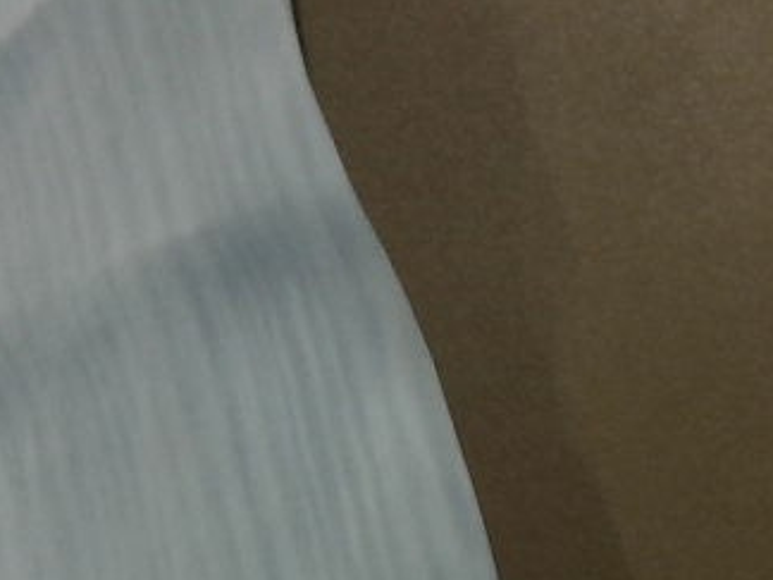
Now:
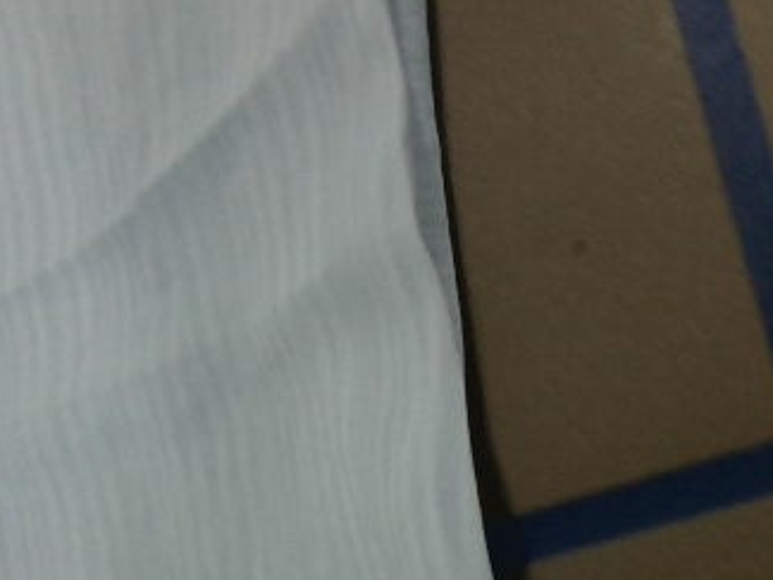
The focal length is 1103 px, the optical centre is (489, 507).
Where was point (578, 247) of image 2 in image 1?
out of view
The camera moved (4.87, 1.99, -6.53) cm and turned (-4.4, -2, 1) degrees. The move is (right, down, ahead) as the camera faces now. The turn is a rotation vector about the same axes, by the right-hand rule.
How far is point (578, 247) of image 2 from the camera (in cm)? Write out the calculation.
Match in image 1: out of view, so can't triangulate
Estimated depth: about 21.2 cm
